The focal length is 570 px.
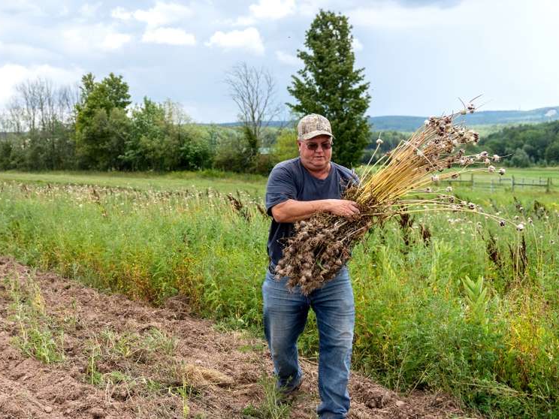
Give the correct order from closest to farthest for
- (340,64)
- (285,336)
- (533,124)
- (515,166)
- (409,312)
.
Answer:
(285,336), (409,312), (340,64), (515,166), (533,124)

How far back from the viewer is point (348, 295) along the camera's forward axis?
4.23 m

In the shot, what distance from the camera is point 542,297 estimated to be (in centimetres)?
545

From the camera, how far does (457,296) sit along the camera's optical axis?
20.2 ft

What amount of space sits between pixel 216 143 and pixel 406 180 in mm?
50754

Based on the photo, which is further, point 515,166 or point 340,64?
point 515,166

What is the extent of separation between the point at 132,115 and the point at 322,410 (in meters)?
63.7

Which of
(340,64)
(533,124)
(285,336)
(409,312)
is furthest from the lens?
(533,124)

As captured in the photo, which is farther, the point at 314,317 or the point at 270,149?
the point at 270,149

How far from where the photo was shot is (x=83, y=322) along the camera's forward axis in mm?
6549

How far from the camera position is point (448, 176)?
4079 millimetres

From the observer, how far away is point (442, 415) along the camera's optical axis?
4.58 meters

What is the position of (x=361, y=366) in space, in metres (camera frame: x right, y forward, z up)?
(0.78, 5.51, -1.50)

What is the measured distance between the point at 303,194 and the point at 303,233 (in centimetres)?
37

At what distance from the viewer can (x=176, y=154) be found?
5374 cm

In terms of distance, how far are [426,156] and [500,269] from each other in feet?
11.1

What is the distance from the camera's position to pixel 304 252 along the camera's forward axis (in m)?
3.99

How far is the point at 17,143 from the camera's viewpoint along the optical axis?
67462 millimetres

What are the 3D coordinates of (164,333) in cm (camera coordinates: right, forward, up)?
(-121, 600, -131)

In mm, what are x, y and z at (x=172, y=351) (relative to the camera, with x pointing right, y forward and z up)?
(-1041, 5532, -1377)

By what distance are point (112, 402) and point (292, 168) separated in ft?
7.66

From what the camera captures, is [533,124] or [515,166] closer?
[515,166]

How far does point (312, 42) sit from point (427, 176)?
3819 centimetres
